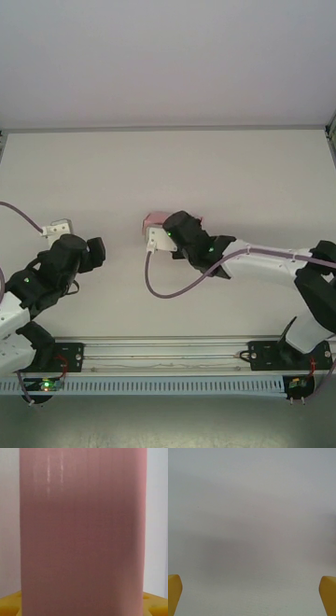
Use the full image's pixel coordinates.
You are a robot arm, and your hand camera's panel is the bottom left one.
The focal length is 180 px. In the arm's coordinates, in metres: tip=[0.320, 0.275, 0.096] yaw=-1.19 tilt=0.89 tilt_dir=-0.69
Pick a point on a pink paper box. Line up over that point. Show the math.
Pink paper box: pixel (81, 528)
Going straight down, the gripper lands at: (9, 563)
Gap right in the image ≈ -0.025 m, after correcting for the viewing angle (in raw pixels, the point is right of the landing spot)
Gap up in the image ≈ 0.038 m
Image right, in the arm's axes = (cos(yaw), sin(yaw)) = (cos(-1.19), sin(-1.19)) = (0.372, -0.928)
Image up, in the arm's axes = (-sin(yaw), cos(yaw)) = (0.928, 0.372)
Move = gap right × image right + gap up × image up = -0.025 × (0.372, -0.928) + 0.038 × (0.928, 0.372) = (0.026, 0.037) m
New position = tip + move = (0.320, 0.275) + (0.026, 0.037) = (0.346, 0.312) m
Length of the move = √(0.026² + 0.037²) = 0.045 m
Already lined up (within 0.02 m)? 0.045 ≥ 0.02, so no
